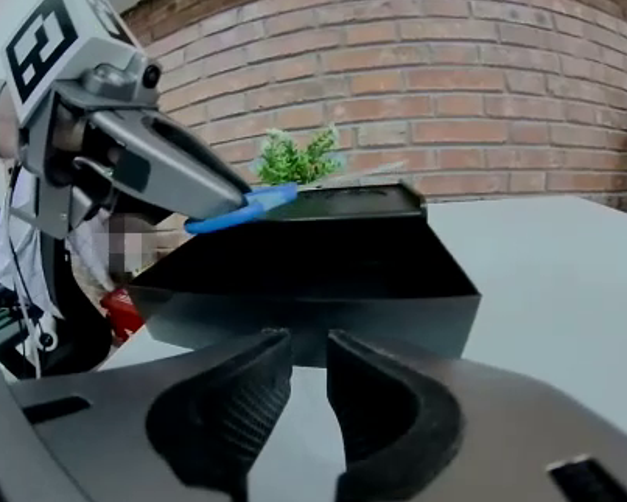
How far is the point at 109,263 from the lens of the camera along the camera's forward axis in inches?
31.29

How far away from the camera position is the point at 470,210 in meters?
0.443

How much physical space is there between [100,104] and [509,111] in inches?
27.33

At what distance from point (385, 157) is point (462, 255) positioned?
30.8cm

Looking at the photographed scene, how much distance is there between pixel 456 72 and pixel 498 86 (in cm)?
10.9

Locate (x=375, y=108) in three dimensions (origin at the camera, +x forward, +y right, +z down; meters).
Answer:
(0.457, 0.143, -0.316)

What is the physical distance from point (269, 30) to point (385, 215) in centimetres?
55.6

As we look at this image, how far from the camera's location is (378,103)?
45.1cm

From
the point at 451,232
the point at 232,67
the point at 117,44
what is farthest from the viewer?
the point at 232,67

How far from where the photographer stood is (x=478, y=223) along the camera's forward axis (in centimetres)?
37.5

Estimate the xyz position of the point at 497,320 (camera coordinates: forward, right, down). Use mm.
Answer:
(179, 161, 66)

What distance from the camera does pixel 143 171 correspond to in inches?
4.13

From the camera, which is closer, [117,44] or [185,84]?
[117,44]

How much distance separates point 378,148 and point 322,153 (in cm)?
15.2

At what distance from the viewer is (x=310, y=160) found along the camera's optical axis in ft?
1.420

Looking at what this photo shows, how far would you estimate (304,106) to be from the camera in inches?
19.04

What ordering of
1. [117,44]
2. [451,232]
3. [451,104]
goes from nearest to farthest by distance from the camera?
[117,44] < [451,232] < [451,104]

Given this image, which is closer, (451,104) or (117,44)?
(117,44)

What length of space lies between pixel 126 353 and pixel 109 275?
717 mm

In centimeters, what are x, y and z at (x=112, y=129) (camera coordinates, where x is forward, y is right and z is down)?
(8.8, -10.5, -6.0)

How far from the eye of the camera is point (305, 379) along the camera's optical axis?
182 millimetres

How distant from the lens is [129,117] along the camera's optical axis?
0.345 feet

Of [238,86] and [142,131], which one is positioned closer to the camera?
[142,131]
